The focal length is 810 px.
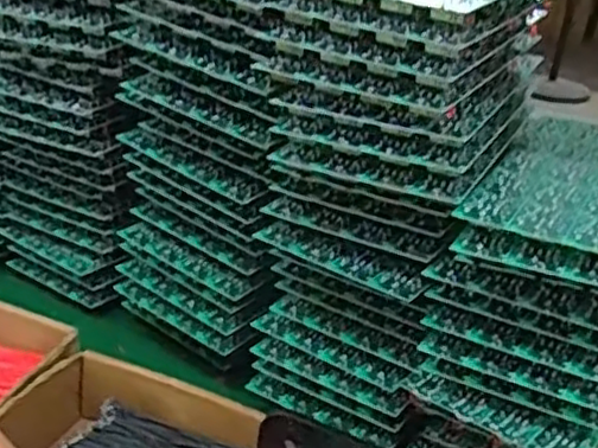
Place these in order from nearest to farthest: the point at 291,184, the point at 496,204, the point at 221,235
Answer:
the point at 496,204 → the point at 291,184 → the point at 221,235

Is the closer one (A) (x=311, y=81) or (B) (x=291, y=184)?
(A) (x=311, y=81)

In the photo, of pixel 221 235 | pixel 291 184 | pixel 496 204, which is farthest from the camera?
pixel 221 235

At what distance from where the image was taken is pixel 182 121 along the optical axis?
49.7 cm

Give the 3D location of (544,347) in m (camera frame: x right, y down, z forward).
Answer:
(0.125, 0.063, 0.407)

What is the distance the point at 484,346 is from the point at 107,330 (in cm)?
32.0

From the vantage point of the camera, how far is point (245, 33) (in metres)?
0.46

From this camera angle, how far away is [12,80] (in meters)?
0.58

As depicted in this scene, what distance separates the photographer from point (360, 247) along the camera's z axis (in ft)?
1.49

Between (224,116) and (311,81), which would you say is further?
(224,116)

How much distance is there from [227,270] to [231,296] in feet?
0.07

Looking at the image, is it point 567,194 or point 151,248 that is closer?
point 567,194

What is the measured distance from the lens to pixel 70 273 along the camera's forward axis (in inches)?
24.39

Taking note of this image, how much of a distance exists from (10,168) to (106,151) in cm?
12.2

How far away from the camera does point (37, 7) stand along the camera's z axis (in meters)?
0.56

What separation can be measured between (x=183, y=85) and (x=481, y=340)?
228 mm

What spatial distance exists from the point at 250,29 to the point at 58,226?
10.49 inches

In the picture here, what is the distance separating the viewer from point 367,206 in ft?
1.49

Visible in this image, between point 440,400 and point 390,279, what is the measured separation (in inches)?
2.81

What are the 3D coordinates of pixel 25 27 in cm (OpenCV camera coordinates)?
(-17.9, -12.8, 54.5)

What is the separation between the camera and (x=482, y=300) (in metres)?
0.42

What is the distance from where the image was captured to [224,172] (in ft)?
1.67

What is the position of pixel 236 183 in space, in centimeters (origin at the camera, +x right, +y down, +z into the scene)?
(-3.8, -2.5, 49.4)
